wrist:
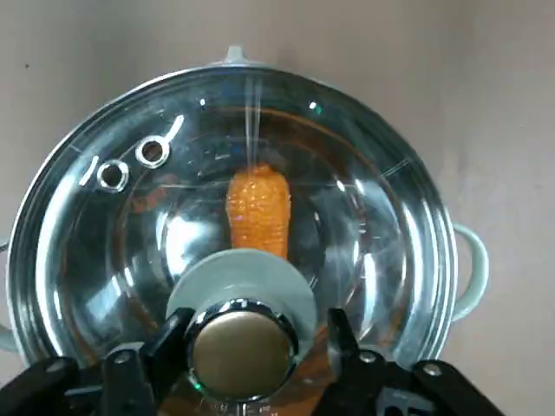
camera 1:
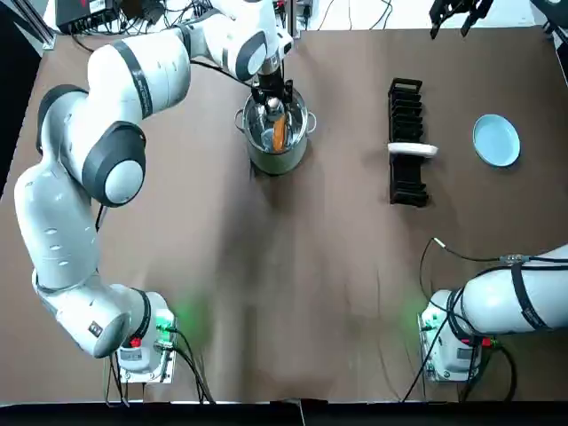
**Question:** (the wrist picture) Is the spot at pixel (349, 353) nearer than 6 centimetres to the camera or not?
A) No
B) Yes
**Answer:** A

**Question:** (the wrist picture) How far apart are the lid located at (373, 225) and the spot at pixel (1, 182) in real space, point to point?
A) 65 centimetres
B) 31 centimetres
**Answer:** B

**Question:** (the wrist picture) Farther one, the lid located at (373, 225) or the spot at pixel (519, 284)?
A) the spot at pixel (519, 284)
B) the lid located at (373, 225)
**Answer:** A

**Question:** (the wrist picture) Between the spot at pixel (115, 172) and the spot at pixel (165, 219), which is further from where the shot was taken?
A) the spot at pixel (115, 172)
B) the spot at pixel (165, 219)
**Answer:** B

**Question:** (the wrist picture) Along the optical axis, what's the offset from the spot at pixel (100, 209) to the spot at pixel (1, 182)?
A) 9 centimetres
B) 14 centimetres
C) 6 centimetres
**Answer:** A

